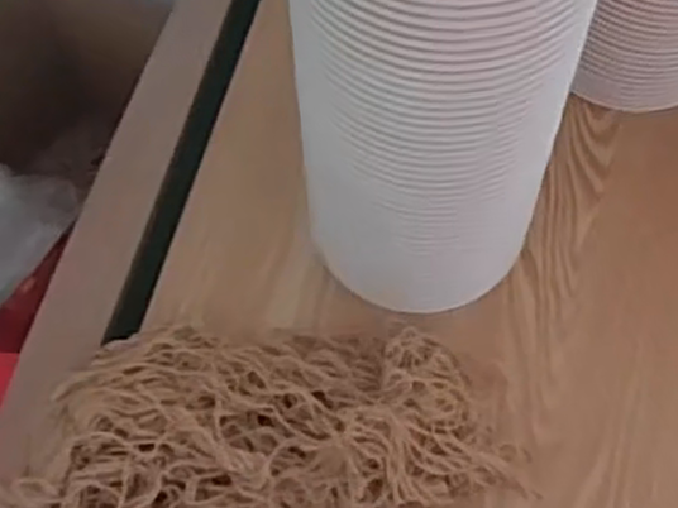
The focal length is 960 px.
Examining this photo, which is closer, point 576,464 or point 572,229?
point 576,464

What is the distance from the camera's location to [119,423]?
2.028ft

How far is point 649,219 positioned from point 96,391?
42.0 centimetres

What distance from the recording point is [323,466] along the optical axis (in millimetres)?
613

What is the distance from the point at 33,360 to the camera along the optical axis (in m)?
0.70

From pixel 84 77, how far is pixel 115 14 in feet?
0.29

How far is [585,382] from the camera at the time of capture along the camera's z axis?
67.6 cm

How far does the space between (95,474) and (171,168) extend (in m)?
0.25

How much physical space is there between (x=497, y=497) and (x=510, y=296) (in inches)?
5.65

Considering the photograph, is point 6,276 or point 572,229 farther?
point 6,276

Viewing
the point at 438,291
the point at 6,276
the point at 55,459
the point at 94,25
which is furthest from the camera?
the point at 94,25

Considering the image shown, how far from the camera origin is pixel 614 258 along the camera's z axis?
2.361 ft

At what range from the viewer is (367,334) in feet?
2.25

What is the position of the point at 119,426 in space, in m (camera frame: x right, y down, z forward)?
(-0.135, 0.105, 0.617)

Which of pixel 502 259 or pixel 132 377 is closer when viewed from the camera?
pixel 132 377

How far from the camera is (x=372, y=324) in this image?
68.9 cm

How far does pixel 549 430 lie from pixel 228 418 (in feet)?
0.71

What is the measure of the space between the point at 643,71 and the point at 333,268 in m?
0.29

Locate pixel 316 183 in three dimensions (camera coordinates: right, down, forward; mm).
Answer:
(-15, -48, 653)

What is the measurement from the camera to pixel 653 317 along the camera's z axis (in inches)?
27.47

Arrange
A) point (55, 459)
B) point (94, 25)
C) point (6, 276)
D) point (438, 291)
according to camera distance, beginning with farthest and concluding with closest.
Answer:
1. point (94, 25)
2. point (6, 276)
3. point (438, 291)
4. point (55, 459)

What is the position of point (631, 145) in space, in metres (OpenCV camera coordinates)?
(0.237, -0.087, 0.764)

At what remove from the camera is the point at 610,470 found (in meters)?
0.65
